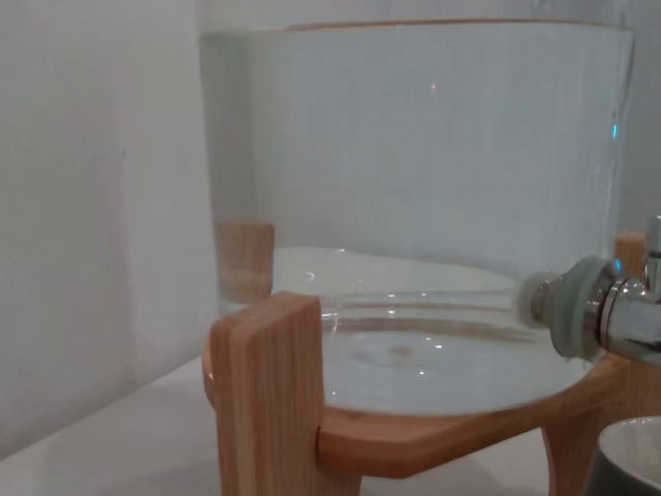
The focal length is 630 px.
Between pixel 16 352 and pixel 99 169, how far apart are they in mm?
121

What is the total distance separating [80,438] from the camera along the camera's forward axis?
37.8 centimetres

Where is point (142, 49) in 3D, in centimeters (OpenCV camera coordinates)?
(-11.7, -13.1, 41.0)

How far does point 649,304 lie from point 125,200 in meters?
0.33

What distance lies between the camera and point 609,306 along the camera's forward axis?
18.7 centimetres

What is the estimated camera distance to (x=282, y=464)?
17.7cm

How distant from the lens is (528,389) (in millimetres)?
200

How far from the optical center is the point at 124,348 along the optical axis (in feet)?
1.43

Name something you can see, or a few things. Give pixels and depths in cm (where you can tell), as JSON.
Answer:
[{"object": "jar", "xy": [412, 207]}, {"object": "faucet", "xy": [621, 321], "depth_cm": 18.6}]

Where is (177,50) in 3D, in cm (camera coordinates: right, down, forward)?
(-10.0, -13.8, 43.4)

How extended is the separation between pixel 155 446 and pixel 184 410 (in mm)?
41

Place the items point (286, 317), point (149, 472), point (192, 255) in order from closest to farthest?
point (286, 317) < point (149, 472) < point (192, 255)

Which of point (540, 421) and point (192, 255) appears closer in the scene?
point (540, 421)

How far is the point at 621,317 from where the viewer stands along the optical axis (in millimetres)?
186

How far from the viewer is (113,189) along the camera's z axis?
410 mm

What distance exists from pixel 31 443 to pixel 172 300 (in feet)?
0.43

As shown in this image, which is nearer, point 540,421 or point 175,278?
point 540,421

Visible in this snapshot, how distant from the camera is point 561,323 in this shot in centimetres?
19.3
